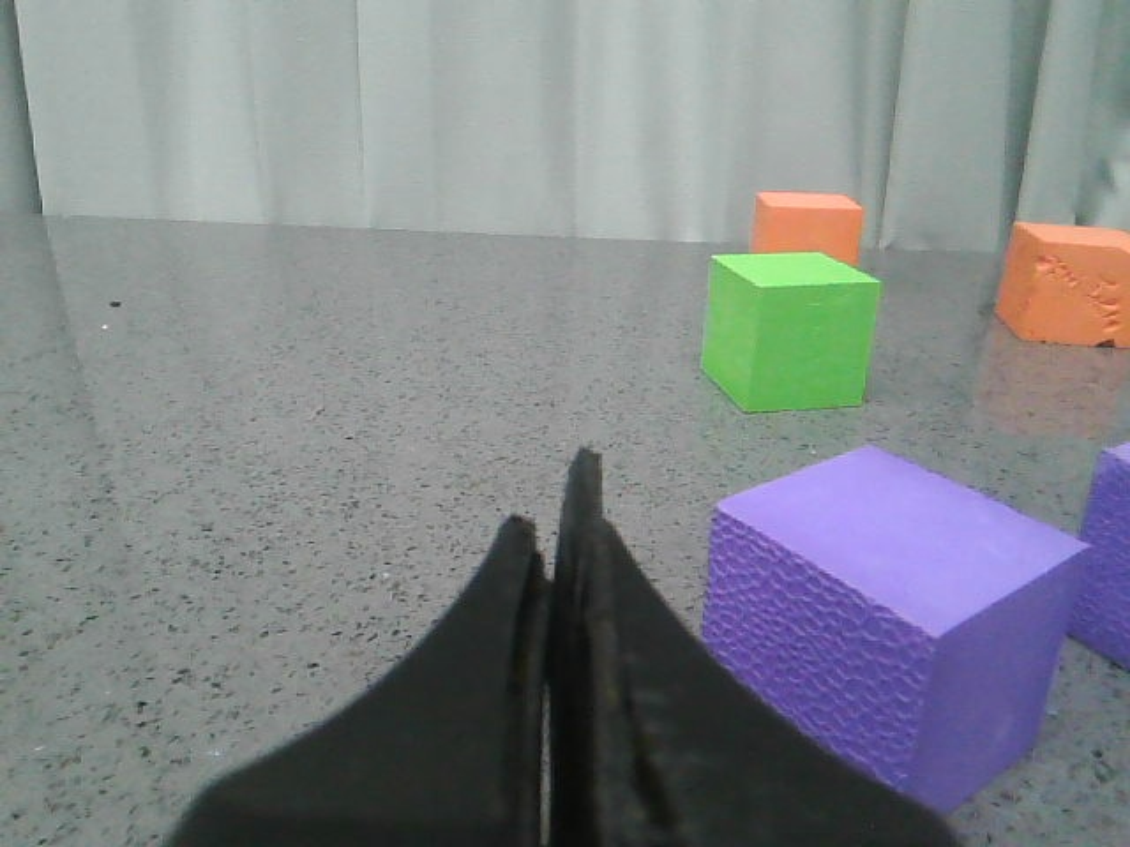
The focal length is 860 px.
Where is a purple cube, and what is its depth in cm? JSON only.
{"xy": [883, 611], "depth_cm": 17.2}
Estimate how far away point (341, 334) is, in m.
0.496
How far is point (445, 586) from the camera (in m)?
0.273
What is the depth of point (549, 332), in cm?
51.0
